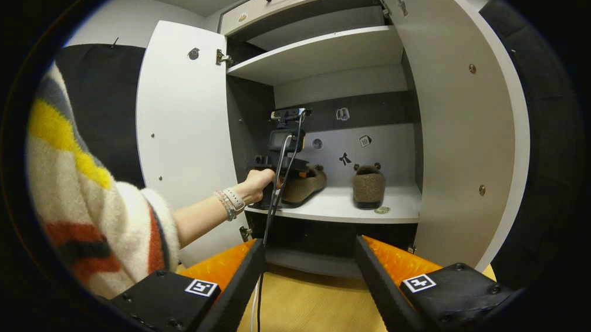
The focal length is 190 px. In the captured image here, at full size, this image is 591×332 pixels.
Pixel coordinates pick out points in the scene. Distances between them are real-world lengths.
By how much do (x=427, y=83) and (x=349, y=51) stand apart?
30.7cm

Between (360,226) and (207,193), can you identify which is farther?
(360,226)

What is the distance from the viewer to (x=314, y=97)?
24.95 inches

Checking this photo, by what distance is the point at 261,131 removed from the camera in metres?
0.63

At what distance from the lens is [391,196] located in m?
0.44

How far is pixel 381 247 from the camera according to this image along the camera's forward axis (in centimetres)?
11.5

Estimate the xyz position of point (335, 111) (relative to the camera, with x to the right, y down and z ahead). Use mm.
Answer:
(139, -218, 616)

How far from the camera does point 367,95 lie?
55.1 cm

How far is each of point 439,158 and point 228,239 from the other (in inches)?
19.94

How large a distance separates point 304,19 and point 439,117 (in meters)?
0.53

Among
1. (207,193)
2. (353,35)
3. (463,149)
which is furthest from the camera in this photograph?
(207,193)

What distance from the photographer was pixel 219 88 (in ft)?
1.47

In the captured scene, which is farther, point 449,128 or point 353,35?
point 353,35

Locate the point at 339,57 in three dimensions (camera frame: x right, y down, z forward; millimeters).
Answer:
(122, -352, 436)

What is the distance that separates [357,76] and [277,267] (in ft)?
2.68

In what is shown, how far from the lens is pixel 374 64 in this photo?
48.5 cm

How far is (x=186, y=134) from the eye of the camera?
0.37m

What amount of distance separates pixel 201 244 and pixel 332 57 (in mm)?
657

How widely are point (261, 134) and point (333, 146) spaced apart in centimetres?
25.8

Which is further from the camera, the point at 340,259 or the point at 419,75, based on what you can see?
the point at 340,259

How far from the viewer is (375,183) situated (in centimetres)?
39.6

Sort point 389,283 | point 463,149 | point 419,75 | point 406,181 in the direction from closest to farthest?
1. point 389,283
2. point 463,149
3. point 419,75
4. point 406,181

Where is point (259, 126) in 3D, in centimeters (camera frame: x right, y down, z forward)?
(-12.5, -15.4, 62.3)
